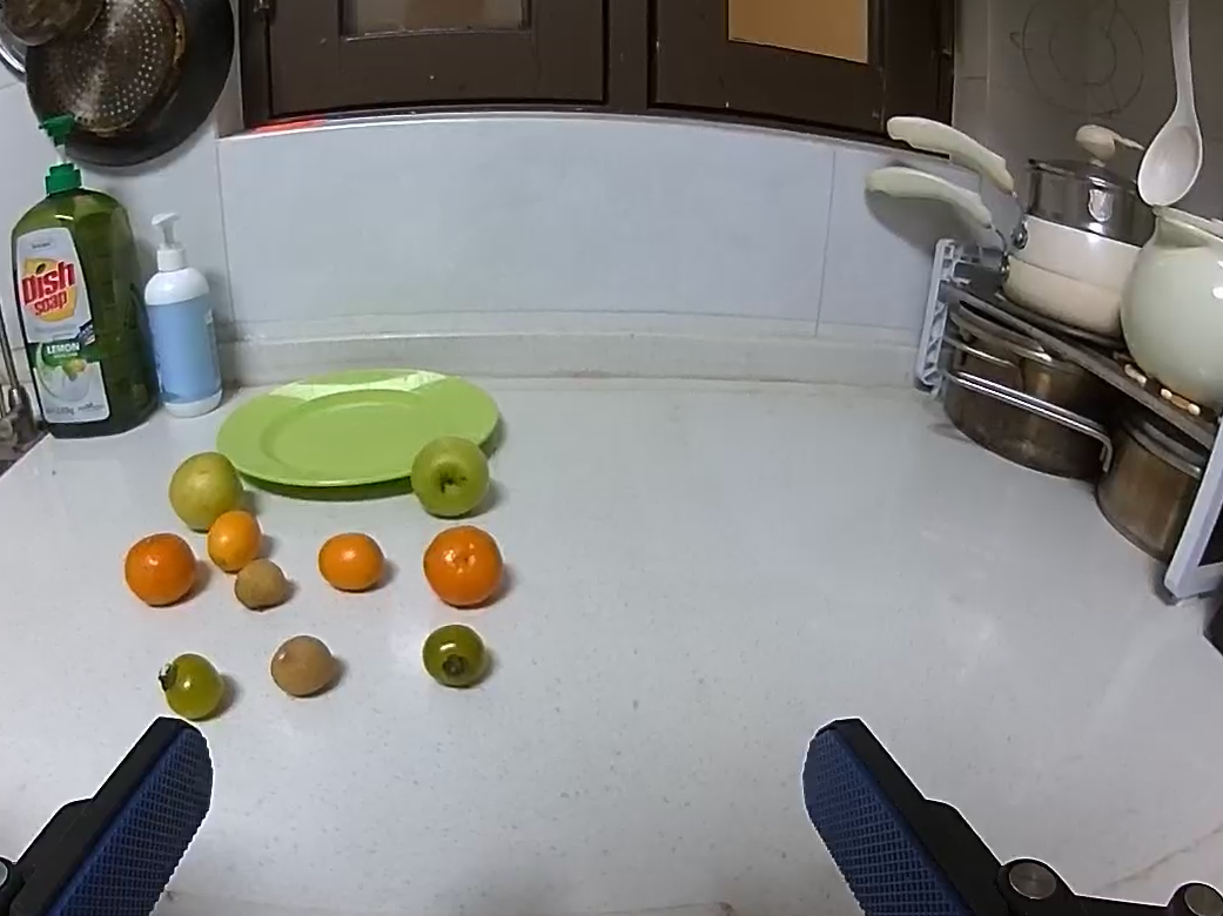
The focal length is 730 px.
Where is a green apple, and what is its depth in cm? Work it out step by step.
Pixel: (448, 476)
Endpoints: (411, 485), (488, 469)
Apparent size = √((488 − 411)² + (485 − 469)²) = 79 px
Physical size ≈ 4.9 cm
Depth = focal length × physical size / apparent size = 730 × 4.9 / 79 = 45.3 cm
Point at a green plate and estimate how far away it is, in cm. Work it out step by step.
Pixel: (360, 435)
Endpoints: (217, 439), (500, 426)
Apparent size = √((500 − 217)² + (439 − 426)²) = 283 px
Physical size ≈ 22.1 cm
Depth = focal length × physical size / apparent size = 730 × 22.1 / 283 = 57.0 cm
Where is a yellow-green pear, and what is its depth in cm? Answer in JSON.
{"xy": [205, 490], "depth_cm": 42.5}
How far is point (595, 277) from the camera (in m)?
0.659
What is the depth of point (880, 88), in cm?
60.8
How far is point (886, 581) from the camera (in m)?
0.394
